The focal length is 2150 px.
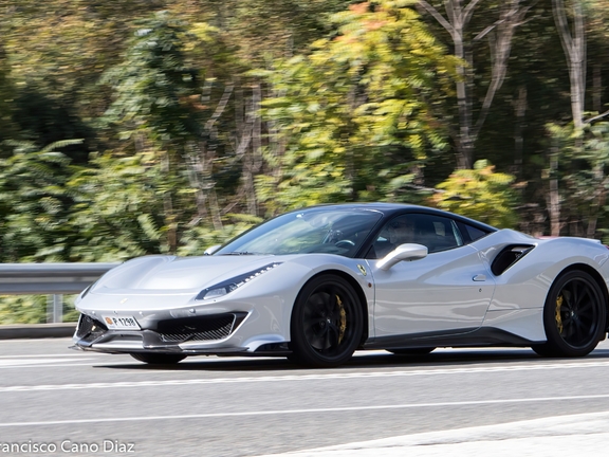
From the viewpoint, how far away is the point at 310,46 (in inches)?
1271

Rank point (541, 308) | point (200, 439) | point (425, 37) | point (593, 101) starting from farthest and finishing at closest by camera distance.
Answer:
point (593, 101)
point (425, 37)
point (541, 308)
point (200, 439)

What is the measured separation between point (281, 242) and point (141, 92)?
50.4 feet

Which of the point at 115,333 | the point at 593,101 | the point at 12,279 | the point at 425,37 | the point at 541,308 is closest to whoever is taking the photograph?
the point at 115,333

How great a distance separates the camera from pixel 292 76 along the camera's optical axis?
1229 inches

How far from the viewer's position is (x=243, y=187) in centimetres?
3363

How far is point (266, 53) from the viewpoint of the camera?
117 ft

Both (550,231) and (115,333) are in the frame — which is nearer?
(115,333)

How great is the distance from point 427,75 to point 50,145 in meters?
5.64

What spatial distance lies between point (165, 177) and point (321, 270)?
17142 mm

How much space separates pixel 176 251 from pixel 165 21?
13.1 feet

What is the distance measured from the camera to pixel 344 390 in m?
12.7

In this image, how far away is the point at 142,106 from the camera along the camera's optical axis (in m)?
31.3

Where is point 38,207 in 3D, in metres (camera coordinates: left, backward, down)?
(3.73, -30.10, -0.29)

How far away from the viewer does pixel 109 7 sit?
3792 centimetres

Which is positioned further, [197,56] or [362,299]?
[197,56]

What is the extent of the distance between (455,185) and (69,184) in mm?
5488

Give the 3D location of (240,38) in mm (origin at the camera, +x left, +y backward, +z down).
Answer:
(1084, -36350, -3215)

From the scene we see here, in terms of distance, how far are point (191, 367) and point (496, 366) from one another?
226 cm

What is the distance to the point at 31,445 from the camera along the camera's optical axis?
30.0ft

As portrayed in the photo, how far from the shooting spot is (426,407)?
11567 mm

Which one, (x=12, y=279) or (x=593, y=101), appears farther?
(x=593, y=101)

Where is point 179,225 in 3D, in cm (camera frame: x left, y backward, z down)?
(184, -3148, -4)
